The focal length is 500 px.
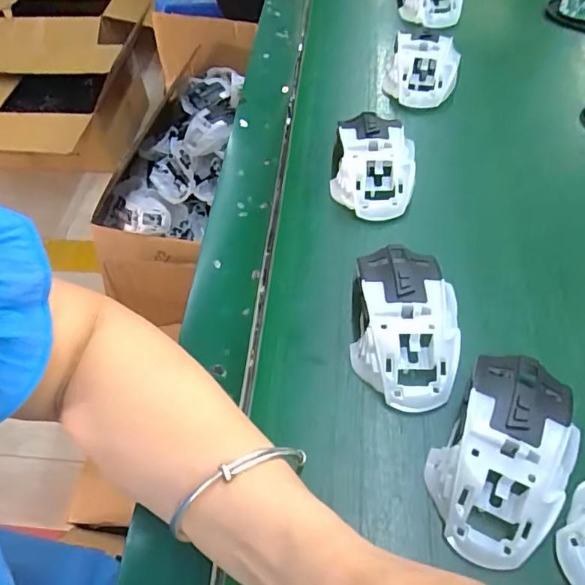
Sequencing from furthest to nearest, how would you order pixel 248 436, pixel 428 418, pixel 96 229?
pixel 96 229 > pixel 428 418 > pixel 248 436

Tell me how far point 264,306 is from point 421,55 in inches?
11.74

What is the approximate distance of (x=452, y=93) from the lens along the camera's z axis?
0.482m

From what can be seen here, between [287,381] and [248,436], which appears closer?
[248,436]

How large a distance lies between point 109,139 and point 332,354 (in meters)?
1.327

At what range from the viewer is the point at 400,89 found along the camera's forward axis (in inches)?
18.81

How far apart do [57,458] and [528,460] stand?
105.2 cm

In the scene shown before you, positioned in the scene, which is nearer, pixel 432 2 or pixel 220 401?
pixel 220 401

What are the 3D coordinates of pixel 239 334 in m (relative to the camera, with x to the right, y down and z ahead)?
(-0.036, 0.029, 0.340)

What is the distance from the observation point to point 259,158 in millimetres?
447

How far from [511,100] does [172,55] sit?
740 mm

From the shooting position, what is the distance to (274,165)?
1.438 feet

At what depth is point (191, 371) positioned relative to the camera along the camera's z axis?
274 millimetres

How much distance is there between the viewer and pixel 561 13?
555 mm

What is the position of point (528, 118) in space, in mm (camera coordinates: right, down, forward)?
(234, -173, 499)

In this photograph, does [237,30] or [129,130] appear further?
[129,130]

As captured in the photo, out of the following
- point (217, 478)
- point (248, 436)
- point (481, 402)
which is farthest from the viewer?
point (481, 402)

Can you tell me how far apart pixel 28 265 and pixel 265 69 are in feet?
1.210

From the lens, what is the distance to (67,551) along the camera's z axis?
0.414 m

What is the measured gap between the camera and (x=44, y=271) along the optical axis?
235 mm

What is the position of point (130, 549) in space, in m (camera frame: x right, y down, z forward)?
(-0.090, 0.143, 0.279)

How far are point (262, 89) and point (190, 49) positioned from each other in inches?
22.94

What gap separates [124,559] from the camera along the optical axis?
0.278 m
